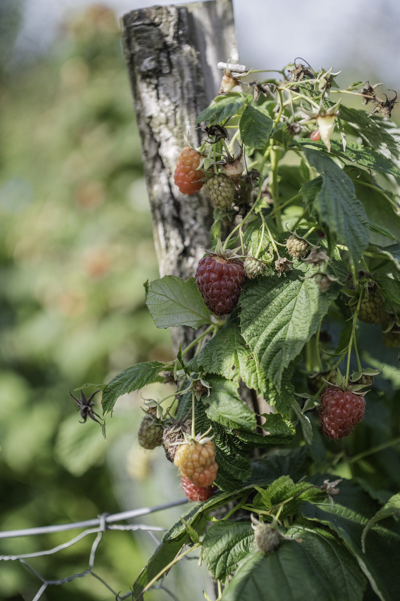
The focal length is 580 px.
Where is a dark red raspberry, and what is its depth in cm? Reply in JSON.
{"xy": [220, 282], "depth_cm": 21.2}
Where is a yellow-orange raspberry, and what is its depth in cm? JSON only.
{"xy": [188, 171], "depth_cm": 23.9}
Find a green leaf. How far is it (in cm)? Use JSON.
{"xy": [282, 317], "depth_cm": 20.9}
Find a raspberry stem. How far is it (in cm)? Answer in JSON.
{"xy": [354, 339], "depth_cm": 23.1}
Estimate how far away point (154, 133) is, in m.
0.29
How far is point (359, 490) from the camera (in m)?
0.27
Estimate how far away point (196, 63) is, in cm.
29.5
